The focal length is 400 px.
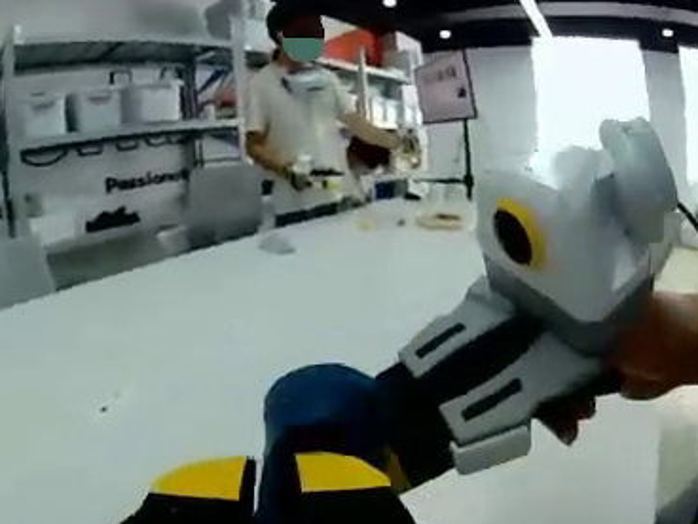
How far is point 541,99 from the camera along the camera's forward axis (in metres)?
5.044

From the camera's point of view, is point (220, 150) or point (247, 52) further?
point (220, 150)

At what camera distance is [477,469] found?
5.31 inches

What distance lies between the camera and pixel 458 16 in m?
4.833

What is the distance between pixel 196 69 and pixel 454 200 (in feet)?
7.448

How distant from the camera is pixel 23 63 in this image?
158.1 cm

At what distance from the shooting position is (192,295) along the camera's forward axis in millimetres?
794

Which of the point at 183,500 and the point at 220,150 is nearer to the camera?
the point at 183,500

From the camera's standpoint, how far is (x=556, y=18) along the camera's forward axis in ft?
14.317

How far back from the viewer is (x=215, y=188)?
233.7 cm

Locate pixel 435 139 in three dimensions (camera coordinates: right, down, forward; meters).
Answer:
(1.217, -1.634, 5.223)

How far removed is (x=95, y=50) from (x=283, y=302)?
7.195ft

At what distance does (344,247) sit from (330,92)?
0.827 m

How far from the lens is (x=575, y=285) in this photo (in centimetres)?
12.6

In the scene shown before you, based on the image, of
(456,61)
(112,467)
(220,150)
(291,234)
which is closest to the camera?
(112,467)

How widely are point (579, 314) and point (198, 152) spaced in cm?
318.4

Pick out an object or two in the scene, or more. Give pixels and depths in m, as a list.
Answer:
- white shirt (298, 122): 1.541 m
- long white table (84, 388): 0.441 m

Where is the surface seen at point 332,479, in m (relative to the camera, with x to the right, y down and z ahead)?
(-0.002, 0.051, 0.086)
